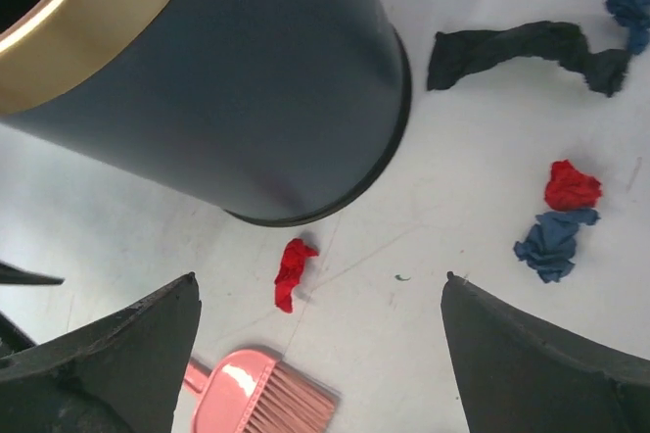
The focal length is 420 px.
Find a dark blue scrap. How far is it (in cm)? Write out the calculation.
Position in the image: (552, 240)
Endpoints: (534, 269), (579, 210)
Size in the image = sqrt((579 - 534)^2 + (269 - 210)^2) = 74 px
Physical size: about 5.0 cm
Depth = focal length * physical size / size in the image = 420 * 5.0 / 74 = 28.4 cm
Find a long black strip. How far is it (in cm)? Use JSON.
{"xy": [513, 44], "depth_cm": 31.4}
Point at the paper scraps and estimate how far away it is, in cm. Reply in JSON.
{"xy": [572, 185], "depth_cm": 29.2}
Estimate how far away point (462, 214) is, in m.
0.330
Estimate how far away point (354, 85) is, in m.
0.266
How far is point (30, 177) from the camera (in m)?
0.529
